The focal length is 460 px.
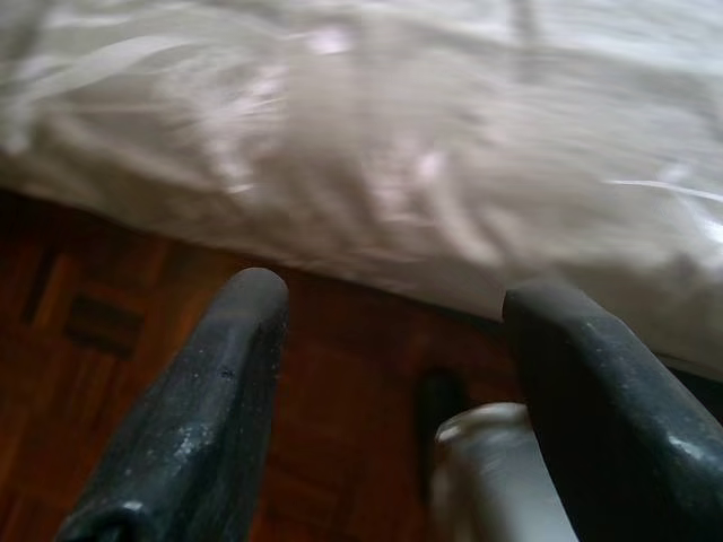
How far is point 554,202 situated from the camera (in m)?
0.252

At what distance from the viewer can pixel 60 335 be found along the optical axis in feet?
2.792

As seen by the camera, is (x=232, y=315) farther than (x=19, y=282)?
No

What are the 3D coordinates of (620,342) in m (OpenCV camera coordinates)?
(0.039, 0.011, 0.068)

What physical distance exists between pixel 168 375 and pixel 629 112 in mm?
270

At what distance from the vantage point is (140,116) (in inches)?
11.50

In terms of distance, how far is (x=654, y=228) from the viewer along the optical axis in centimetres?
24.1

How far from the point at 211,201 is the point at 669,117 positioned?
0.913ft

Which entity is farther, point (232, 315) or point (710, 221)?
point (710, 221)

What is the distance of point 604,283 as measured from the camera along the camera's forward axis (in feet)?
0.825

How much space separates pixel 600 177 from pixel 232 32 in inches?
9.23

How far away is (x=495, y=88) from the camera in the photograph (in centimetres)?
25.7

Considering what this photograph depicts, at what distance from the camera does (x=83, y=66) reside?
0.292 metres

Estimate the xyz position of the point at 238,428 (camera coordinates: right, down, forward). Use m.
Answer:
(-0.017, 0.022, 0.063)

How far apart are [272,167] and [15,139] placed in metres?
0.194

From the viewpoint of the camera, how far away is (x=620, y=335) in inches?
2.73

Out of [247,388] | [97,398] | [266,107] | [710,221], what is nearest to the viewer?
[247,388]
